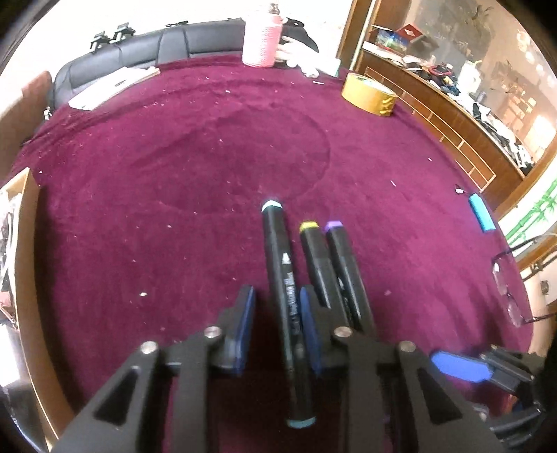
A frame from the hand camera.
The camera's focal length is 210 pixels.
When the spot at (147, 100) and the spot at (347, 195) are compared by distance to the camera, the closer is the spot at (347, 195).
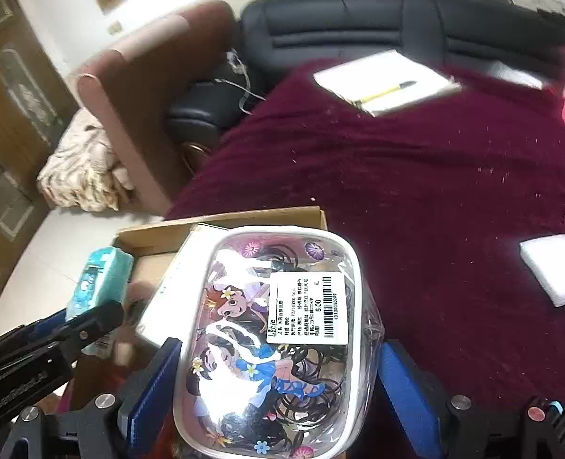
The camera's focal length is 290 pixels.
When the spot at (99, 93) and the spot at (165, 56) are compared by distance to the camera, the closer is the spot at (99, 93).
